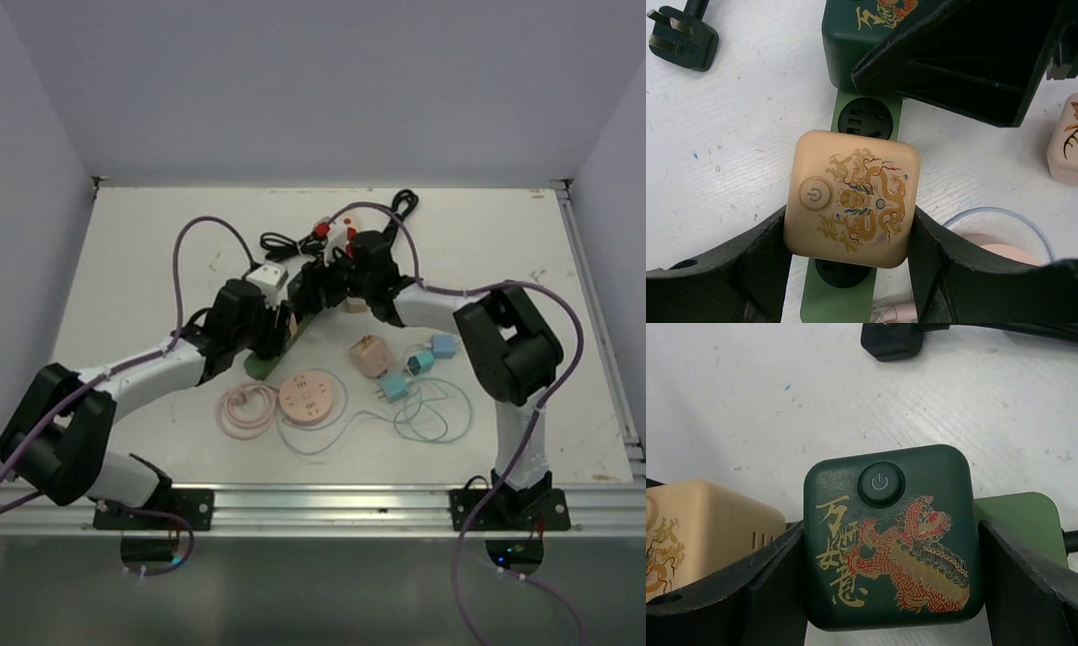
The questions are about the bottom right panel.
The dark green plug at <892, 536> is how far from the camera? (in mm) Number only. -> 115
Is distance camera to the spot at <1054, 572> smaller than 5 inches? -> yes
